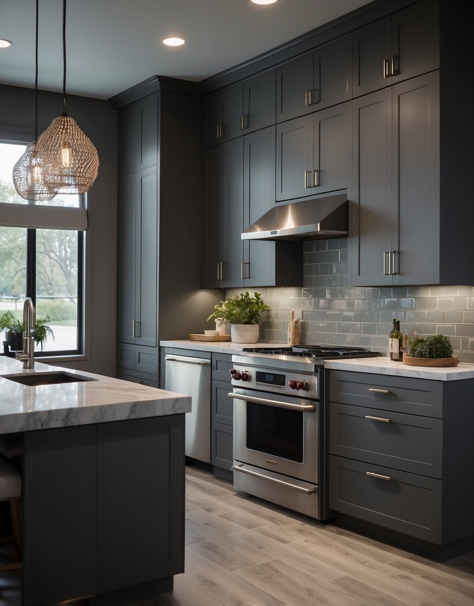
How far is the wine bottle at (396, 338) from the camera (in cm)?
377.0
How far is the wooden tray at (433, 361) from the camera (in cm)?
340.2
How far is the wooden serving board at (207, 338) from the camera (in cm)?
518.0
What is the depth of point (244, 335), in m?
4.98
